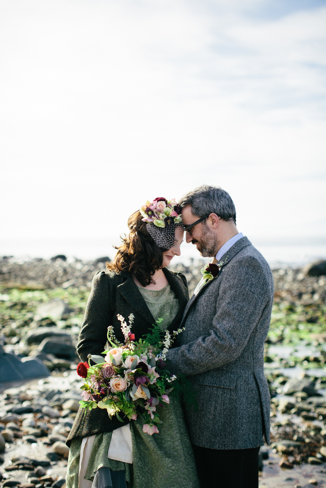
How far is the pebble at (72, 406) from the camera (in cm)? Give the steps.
Endpoints: (61, 405), (79, 405)
Actual size ≈ 25.9 cm
Size in the image = 79 - 61 = 18 px
Focal length ≈ 400 px
Distance from the camera = focal length * actual size / size in the image = 400 * 25.9 / 18 = 575.6 cm
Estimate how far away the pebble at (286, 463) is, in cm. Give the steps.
Endpoints: (280, 460), (292, 468)
Actual size ≈ 16.9 cm
Size in the image = sqrt((292 - 280)^2 + (468 - 460)^2) = 14 px
Distance from the camera = focal length * actual size / size in the image = 400 * 16.9 / 14 = 482.9 cm
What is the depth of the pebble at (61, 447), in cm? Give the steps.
Endpoints: (51, 448), (69, 448)
Actual size ≈ 20.1 cm
Size in the image = 69 - 51 = 18 px
Distance from the camera = focal length * actual size / size in the image = 400 * 20.1 / 18 = 446.7 cm
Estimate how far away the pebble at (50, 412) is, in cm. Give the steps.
Endpoints: (41, 408), (59, 415)
Actual size ≈ 26.9 cm
Size in the image = sqrt((59 - 41)^2 + (415 - 408)^2) = 19 px
Distance from the camera = focal length * actual size / size in the image = 400 * 26.9 / 19 = 566.3 cm
